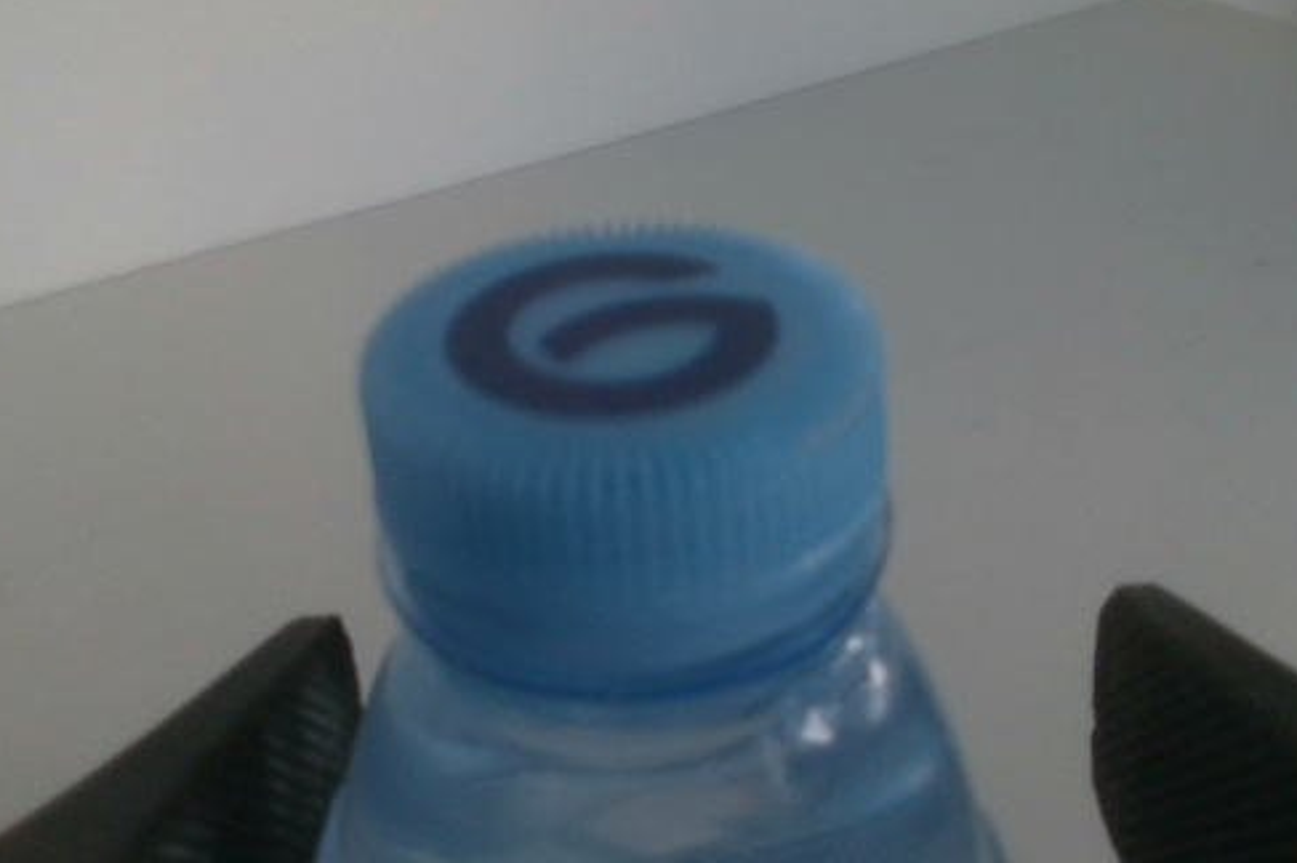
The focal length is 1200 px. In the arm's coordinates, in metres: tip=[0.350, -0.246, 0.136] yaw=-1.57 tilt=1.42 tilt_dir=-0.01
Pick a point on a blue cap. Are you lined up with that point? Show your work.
Blue cap: at (629, 424)
Where the gripper would land, going straight down: below the picture
Error right in the picture ≈ -0.020 m
Error up in the picture ≈ 0.196 m
Picture right, in the arm's axes = (cos(yaw), sin(yaw)) = (cos(-1.57), sin(-1.57)) = (0.001, -1.000)
Picture up, in the arm's axes = (-sin(yaw), cos(yaw)) = (1.000, 0.001)
Move = error right × picture right + error up × picture up = -0.020 × (0.001, -1.000) + 0.196 × (1.000, 0.001) = (0.196, 0.020) m
New position = tip + move = (0.350, -0.246) + (0.196, 0.020) = (0.546, -0.226) m
Distance to move = √(0.196² + 0.020²) = 0.197 m
Lined up (within 0.02 m)? 0.197 ≥ 0.02, so no
